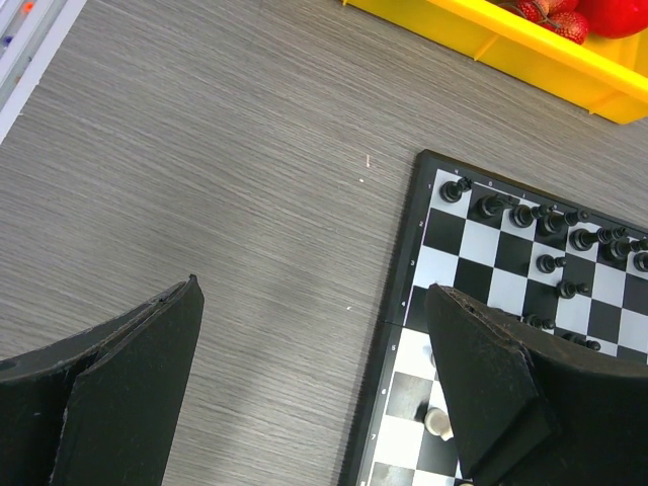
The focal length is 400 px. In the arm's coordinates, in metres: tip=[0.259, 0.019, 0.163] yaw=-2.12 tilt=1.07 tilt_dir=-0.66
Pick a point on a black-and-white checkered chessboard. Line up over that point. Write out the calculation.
Black-and-white checkered chessboard: pixel (467, 252)
Going straight down, the gripper lands at: (276, 306)
Gap right in the picture ≈ 0.145 m
Gap up in the picture ≈ 0.042 m
Picture right, in the arm's axes = (cos(yaw), sin(yaw)) = (cos(-2.12), sin(-2.12)) = (-0.522, -0.853)
Picture up, in the arm's axes = (-sin(yaw), cos(yaw)) = (0.853, -0.522)
Move = gap right × picture right + gap up × picture up = 0.145 × (-0.522, -0.853) + 0.042 × (0.853, -0.522) = (-0.040, -0.146) m
New position = tip + move = (0.259, 0.019) + (-0.040, -0.146) = (0.219, -0.127) m
Length of the move = √((-0.040)² + (-0.146)²) = 0.151 m
Lined up before moving (within 0.02 m)? 0.151 ≥ 0.02, so no
